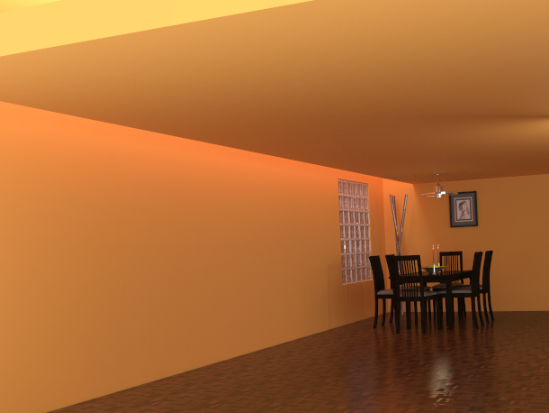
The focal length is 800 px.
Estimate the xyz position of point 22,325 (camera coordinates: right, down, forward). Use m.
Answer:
(-1.46, 0.69, 4.68)

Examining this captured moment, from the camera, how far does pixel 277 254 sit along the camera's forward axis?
25.5ft

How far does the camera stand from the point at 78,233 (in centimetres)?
518

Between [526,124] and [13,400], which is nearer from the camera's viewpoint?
[13,400]

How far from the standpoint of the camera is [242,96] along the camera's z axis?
420 centimetres

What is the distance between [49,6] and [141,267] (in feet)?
9.57

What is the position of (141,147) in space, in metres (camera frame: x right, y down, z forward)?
(-0.96, -0.42, 5.87)

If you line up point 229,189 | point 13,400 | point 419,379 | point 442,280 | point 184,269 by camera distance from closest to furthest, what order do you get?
point 13,400, point 419,379, point 184,269, point 229,189, point 442,280

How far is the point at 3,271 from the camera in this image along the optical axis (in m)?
4.58

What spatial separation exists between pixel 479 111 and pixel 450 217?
221 inches

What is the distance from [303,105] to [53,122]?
1621mm

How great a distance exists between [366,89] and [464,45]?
0.90m

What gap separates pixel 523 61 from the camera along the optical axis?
3608 mm

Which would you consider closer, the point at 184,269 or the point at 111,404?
the point at 111,404

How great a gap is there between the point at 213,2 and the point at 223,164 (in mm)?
4170

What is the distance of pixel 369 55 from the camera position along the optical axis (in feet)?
11.1

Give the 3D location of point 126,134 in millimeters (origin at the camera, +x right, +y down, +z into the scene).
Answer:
(-1041, -501, 5716)

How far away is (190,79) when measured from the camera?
12.3 feet

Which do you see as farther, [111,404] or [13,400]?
[111,404]

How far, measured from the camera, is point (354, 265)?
31.9 ft

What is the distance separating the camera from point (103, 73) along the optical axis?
3.56 m

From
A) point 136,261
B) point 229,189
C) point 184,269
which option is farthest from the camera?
point 229,189

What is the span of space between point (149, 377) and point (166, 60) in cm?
305
